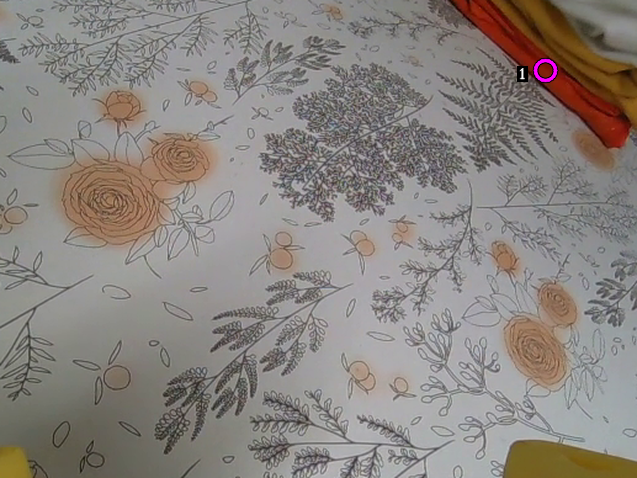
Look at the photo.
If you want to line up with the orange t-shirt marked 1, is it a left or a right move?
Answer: Right
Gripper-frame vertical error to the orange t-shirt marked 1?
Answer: 64 mm up
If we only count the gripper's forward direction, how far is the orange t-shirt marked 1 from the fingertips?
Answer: 350 mm
